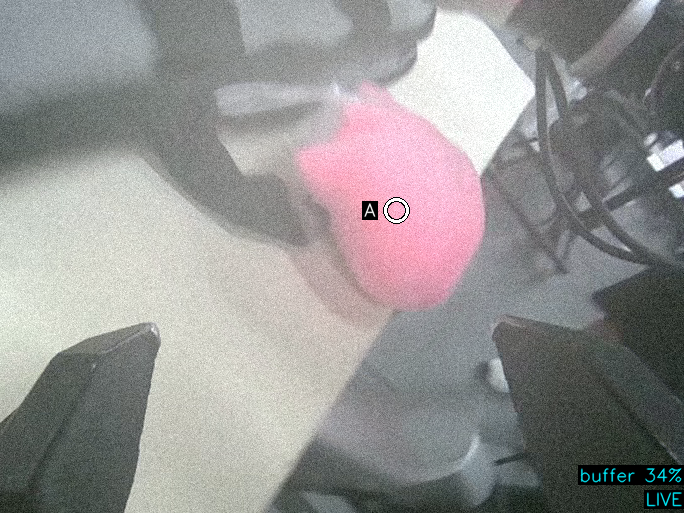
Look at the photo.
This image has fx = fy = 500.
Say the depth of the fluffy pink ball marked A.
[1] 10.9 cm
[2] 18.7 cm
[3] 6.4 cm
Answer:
2
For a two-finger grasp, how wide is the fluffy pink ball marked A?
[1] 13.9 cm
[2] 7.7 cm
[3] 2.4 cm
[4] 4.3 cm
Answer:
2
